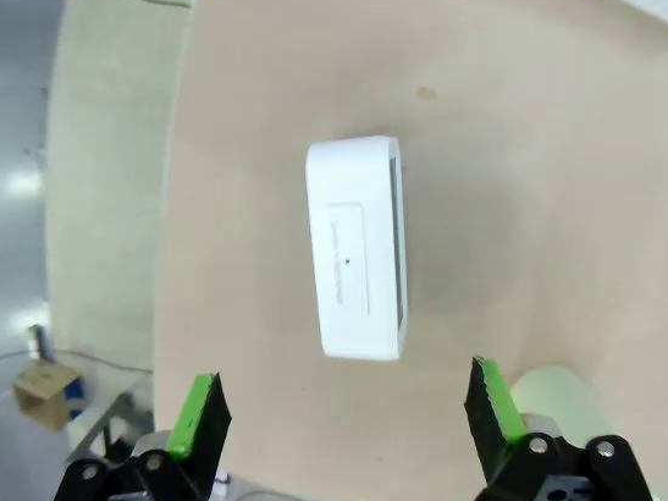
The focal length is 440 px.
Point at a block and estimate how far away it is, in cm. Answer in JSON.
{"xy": [360, 246], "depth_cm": 24.5}
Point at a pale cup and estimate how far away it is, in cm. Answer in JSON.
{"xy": [550, 389], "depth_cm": 28.4}
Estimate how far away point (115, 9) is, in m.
1.235
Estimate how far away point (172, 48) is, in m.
1.226
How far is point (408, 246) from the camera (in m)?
0.309
